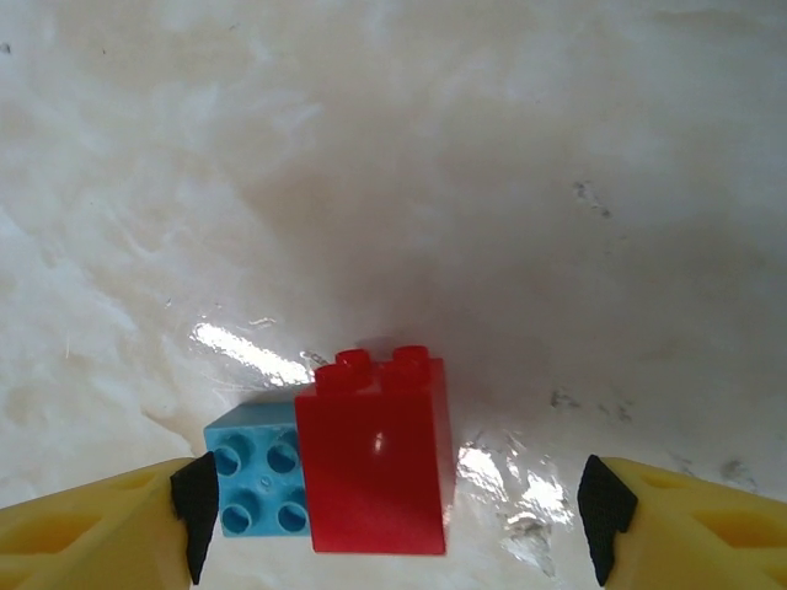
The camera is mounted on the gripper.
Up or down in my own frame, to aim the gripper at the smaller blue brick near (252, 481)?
down
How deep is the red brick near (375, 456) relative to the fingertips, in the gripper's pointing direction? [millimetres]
about 13 millimetres
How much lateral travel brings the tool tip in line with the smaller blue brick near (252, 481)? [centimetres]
left 3.8 centimetres
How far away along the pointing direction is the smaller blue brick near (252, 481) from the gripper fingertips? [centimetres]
about 2.6 centimetres
